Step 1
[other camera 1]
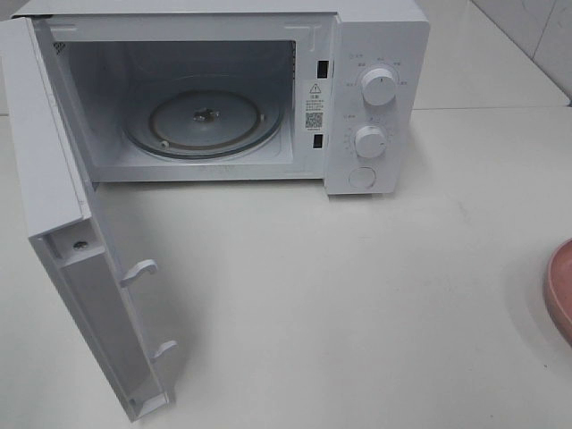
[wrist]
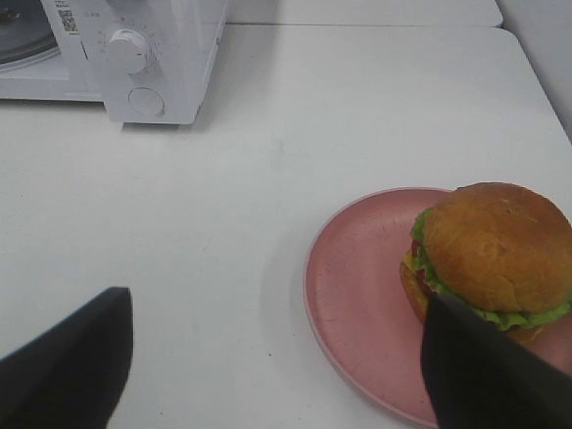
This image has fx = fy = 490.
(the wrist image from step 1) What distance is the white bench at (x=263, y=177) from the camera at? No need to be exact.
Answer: roughly 0.49 meters
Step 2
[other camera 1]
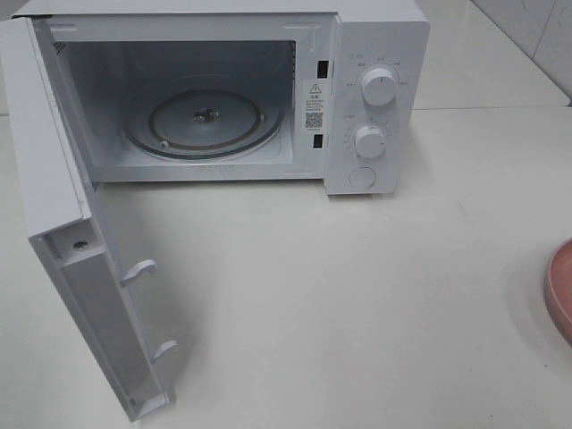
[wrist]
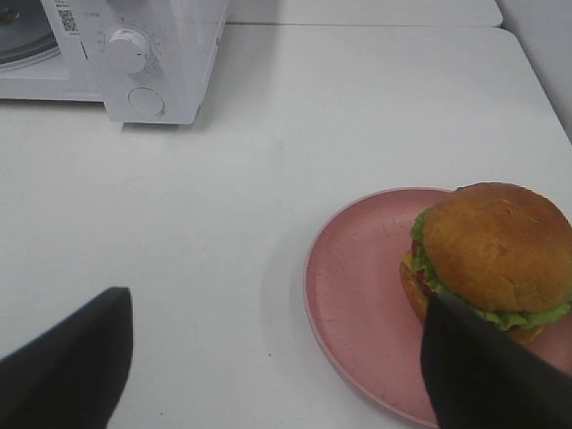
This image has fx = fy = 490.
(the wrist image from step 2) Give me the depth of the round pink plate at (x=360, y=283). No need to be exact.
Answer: roughly 0.40 meters
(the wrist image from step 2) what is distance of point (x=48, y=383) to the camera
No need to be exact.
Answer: roughly 0.07 meters
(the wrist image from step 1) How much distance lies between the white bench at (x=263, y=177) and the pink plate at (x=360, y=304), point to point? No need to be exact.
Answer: roughly 0.17 meters
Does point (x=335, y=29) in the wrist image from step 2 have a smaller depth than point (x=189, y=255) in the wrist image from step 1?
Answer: no
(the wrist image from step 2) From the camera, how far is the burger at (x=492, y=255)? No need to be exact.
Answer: roughly 0.30 meters
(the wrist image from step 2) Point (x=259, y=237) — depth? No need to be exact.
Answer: roughly 0.44 meters
